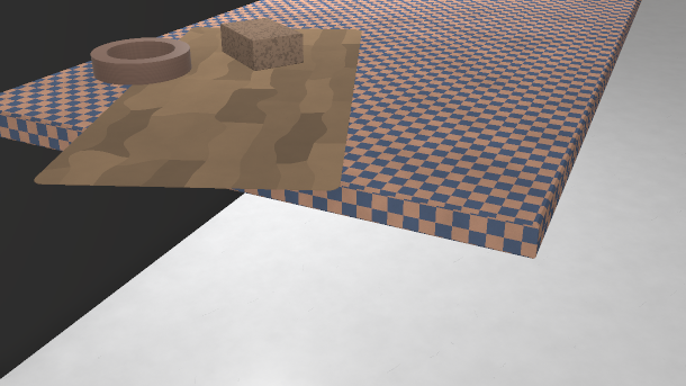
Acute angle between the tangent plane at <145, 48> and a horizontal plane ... 90 deg
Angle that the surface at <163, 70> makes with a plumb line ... 0 deg
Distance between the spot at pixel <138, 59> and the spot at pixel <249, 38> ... 14 cm
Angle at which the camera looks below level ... 27 deg
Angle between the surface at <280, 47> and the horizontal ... 90 deg
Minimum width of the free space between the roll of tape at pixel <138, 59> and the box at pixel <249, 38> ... 5 cm
